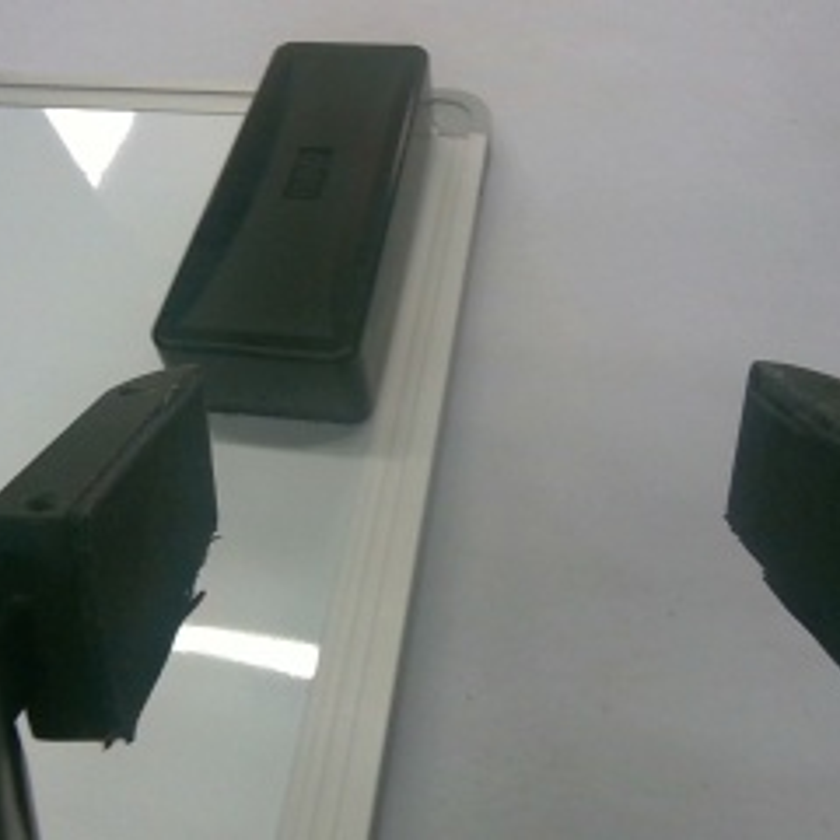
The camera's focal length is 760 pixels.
Q1. Can you work out the 3D position of the black board eraser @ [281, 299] relative to the camera? Please use x right, y down, z forward and give the numbers in mm.
A1. (-33, -29, 182)

